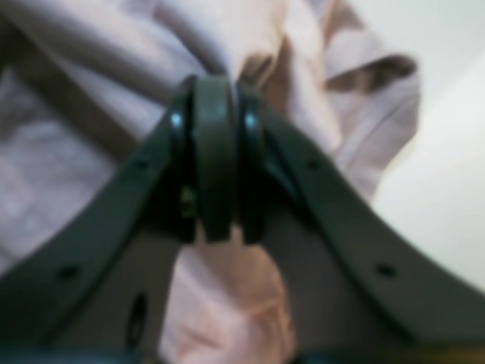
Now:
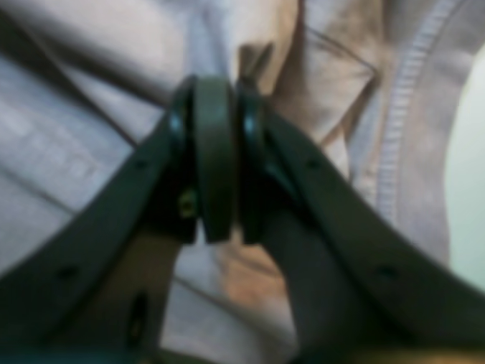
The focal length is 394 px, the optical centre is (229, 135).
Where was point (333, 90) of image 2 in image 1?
hidden
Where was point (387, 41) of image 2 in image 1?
hidden
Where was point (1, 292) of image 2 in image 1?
on the gripper
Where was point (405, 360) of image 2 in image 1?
on the gripper
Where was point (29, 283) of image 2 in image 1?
on the gripper
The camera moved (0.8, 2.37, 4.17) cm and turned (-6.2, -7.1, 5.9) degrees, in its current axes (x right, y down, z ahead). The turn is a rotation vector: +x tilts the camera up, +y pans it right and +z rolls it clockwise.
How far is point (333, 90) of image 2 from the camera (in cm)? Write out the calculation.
Same point in image 1: hidden, so can't triangulate
Depth by eye ~ 14.7 cm
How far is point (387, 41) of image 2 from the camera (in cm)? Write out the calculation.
Same point in image 1: hidden, so can't triangulate
Depth by eye ~ 15.5 cm
